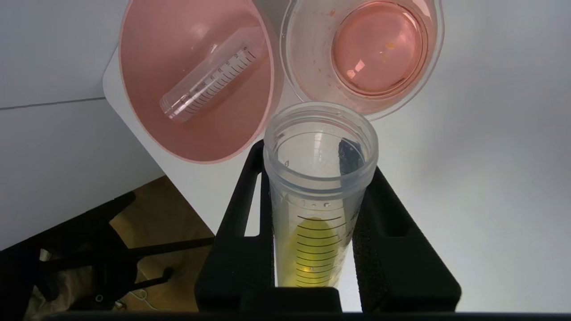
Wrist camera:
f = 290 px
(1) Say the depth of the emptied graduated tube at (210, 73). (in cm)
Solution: 25.3 centimeters
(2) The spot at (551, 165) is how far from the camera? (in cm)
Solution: 21.4 centimeters
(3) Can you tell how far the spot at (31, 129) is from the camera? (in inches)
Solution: 13.8 inches
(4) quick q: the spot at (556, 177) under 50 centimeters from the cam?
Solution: Yep
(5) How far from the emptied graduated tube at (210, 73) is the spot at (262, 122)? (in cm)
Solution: 8.2 centimeters
